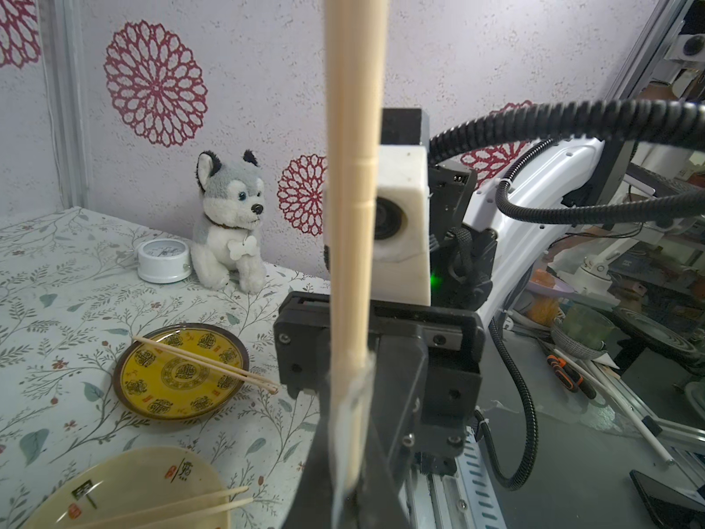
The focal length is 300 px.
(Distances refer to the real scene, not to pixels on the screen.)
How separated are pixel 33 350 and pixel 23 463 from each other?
148mm

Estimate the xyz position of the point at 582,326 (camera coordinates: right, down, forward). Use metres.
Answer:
(0.536, 0.136, 0.693)

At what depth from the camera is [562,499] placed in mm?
391

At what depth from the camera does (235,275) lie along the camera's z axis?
22.99 inches

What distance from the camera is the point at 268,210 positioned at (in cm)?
68.1

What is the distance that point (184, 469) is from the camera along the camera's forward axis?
0.29 metres

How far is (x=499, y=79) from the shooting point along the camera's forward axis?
0.56 metres

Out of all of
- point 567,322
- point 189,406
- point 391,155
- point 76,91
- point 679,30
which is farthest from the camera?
point 567,322

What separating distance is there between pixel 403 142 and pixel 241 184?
439mm

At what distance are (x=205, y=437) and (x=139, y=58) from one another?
65.8 cm

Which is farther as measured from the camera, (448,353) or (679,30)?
(679,30)

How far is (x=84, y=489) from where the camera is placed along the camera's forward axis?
25.6 cm

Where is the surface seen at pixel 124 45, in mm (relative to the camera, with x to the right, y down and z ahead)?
(-439, -397, 566)

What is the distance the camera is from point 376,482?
0.07 meters

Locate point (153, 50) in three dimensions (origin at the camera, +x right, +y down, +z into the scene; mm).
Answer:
(-385, -387, 568)

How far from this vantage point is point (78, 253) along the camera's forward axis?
537 mm

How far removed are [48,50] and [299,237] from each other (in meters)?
0.57

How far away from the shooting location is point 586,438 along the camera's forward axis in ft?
1.64

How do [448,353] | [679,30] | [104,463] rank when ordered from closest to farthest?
[448,353] → [104,463] → [679,30]

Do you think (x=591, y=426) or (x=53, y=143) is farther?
(x=53, y=143)

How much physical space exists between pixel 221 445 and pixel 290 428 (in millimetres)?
77

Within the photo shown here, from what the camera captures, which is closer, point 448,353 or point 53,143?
point 448,353

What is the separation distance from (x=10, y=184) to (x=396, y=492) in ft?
2.73
